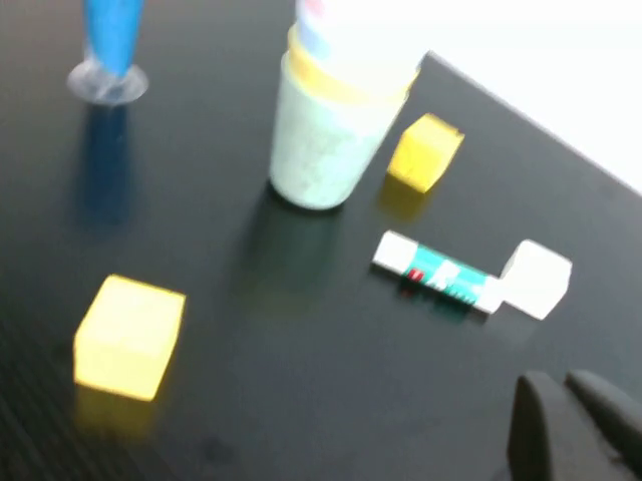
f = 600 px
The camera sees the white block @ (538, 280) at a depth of 0.356 m.
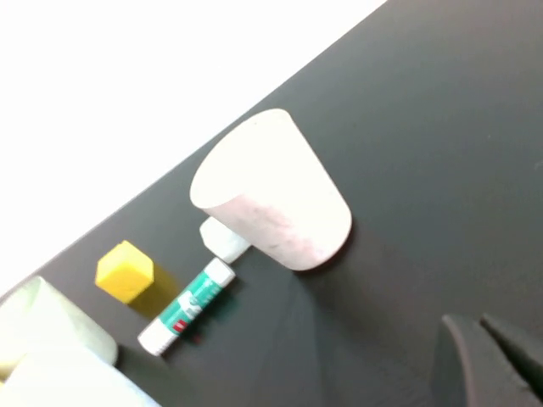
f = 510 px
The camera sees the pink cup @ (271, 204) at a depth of 0.254 m.
